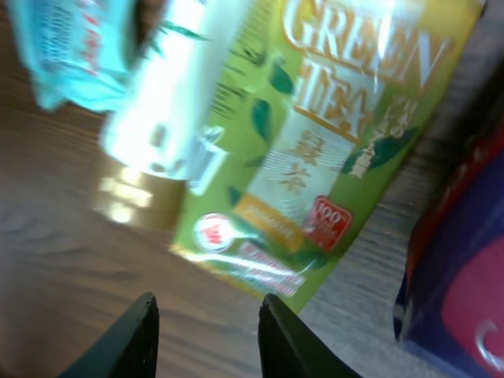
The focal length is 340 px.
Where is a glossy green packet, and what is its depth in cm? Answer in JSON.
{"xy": [339, 68], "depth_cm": 9.8}
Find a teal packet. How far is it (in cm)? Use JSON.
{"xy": [76, 33], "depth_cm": 17.3}
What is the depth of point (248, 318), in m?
0.184
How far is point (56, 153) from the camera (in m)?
0.247
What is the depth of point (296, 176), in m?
0.110
